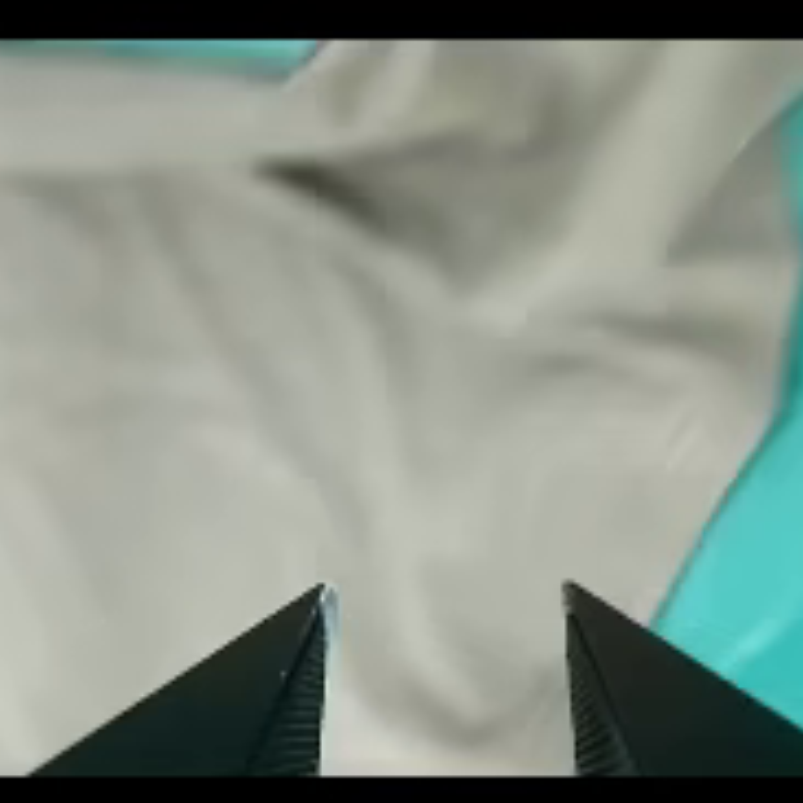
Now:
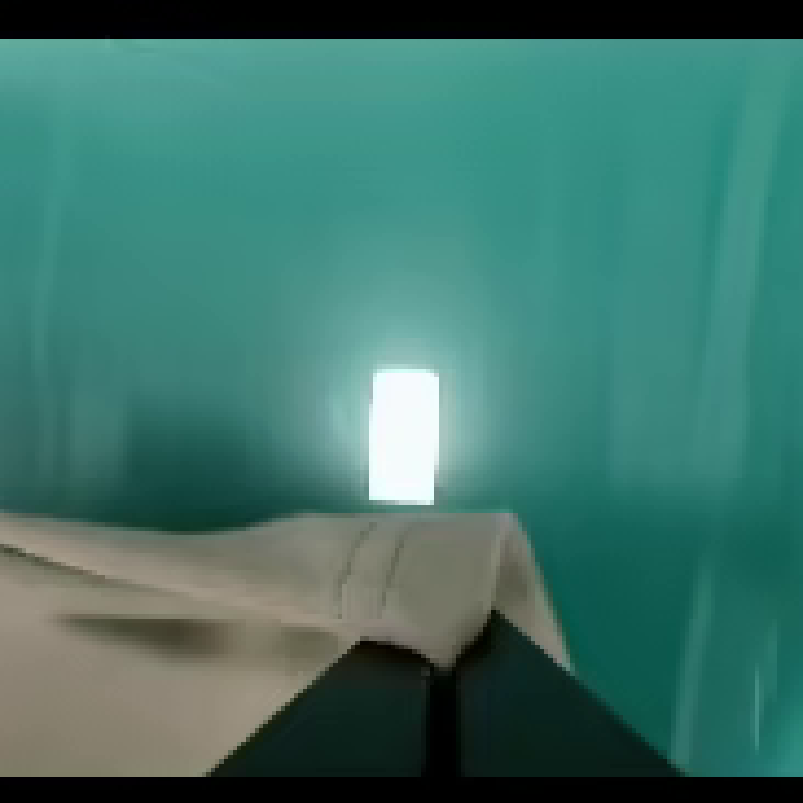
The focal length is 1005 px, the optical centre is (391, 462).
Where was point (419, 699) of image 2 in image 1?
on the gripper
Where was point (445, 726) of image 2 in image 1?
on the gripper
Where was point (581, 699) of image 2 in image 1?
on the gripper
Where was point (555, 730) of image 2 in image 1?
on the gripper
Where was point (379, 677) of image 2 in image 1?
on the gripper
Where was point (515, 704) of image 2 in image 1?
on the gripper
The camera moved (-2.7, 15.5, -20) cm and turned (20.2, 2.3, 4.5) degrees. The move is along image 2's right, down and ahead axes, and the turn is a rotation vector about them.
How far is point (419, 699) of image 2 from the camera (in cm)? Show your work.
Match in image 1: it moves with the camera, so can't triangulate
Estimated depth: about 12.2 cm
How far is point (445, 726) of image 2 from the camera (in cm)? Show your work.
Match in image 1: it moves with the camera, so can't triangulate
Estimated depth: about 12.3 cm
